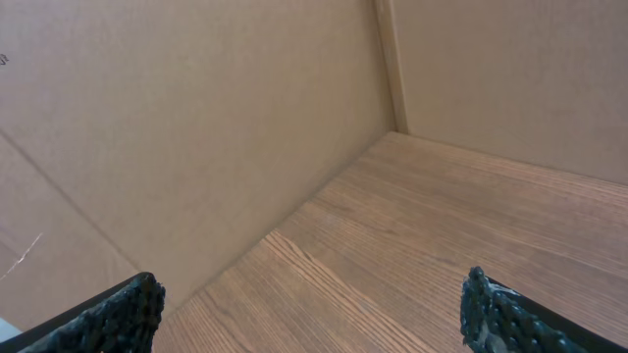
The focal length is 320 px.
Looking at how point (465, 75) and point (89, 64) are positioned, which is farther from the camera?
point (465, 75)

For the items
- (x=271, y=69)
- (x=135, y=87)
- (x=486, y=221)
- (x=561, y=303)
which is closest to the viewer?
(x=561, y=303)

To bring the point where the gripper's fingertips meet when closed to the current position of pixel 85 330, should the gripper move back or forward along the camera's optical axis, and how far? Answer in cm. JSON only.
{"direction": "back", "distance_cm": 2.9}

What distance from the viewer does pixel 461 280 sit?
44.2 centimetres

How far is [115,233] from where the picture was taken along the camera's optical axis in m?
0.466

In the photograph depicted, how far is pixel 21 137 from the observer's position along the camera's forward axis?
1.219ft

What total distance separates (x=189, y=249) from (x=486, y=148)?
1.921 feet

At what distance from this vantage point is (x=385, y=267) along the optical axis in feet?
1.640

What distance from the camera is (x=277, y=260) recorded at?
1.919 feet

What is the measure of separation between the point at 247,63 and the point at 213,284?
401mm

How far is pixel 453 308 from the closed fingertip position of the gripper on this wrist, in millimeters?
395

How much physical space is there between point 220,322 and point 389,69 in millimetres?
601

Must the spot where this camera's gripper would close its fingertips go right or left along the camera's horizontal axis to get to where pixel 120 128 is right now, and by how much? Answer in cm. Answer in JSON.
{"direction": "left", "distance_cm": 26.6}

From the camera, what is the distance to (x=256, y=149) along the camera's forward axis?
0.583 m

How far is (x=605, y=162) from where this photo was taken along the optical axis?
47.3 centimetres

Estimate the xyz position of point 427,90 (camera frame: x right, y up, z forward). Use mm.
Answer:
(231, 178, 655)

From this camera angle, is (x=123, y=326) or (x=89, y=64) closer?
(x=123, y=326)

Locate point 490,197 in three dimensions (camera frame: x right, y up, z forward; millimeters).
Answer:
(297, -35, 538)

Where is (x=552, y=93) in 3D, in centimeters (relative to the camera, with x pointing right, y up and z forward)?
(35.8, 12.6, 47.5)

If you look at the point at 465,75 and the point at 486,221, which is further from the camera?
the point at 465,75

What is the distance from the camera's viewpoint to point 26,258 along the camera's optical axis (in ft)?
1.329

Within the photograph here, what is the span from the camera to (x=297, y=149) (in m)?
0.645

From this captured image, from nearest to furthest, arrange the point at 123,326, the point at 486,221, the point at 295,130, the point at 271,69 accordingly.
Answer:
the point at 123,326
the point at 486,221
the point at 271,69
the point at 295,130

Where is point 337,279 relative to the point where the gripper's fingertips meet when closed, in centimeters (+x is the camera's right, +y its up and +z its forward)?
(3.6, -13.1, 41.5)

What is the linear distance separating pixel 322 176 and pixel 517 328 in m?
0.642

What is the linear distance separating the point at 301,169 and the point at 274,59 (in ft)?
0.733

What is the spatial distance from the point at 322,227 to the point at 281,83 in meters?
0.280
